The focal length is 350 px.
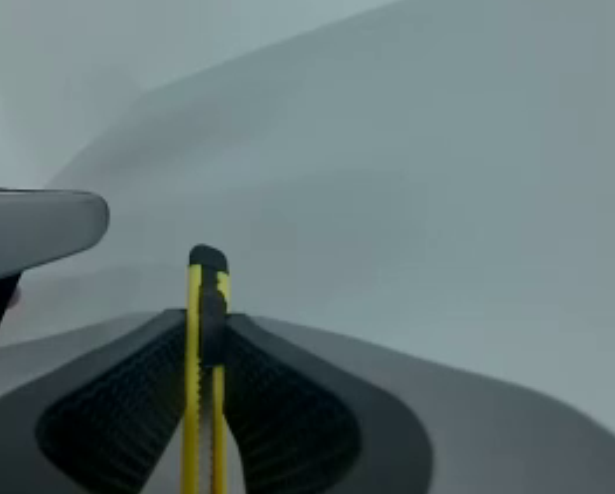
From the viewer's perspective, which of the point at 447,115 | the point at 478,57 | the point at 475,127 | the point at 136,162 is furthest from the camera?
the point at 136,162

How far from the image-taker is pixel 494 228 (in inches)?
7.34

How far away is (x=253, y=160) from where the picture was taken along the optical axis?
0.320 metres

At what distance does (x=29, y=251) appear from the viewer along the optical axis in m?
0.108

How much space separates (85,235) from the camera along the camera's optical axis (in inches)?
5.24

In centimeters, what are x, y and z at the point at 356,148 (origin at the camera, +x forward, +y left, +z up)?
(28.0, -4.1, 7.7)

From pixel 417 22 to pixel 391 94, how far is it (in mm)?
260

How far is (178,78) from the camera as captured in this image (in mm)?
733

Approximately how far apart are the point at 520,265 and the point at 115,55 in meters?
0.892

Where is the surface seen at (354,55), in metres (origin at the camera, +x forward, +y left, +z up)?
(0.453, -0.076, 0.263)

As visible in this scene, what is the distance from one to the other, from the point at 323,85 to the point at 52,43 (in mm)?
777

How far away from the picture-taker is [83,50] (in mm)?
664

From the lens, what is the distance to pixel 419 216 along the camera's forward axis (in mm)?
211

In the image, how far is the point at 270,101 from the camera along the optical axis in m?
0.418

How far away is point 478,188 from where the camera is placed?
0.687 feet

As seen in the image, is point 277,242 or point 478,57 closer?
point 277,242

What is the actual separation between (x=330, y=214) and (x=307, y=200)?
26 mm

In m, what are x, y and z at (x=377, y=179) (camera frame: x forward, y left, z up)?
(0.246, -0.049, 0.045)

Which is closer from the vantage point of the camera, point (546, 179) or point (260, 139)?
point (546, 179)

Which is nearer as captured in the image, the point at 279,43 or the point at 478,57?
the point at 478,57

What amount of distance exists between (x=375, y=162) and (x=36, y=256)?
0.732ft

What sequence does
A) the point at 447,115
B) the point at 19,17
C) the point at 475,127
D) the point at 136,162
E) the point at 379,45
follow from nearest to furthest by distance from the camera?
the point at 475,127, the point at 447,115, the point at 136,162, the point at 379,45, the point at 19,17

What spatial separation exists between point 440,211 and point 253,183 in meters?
0.151
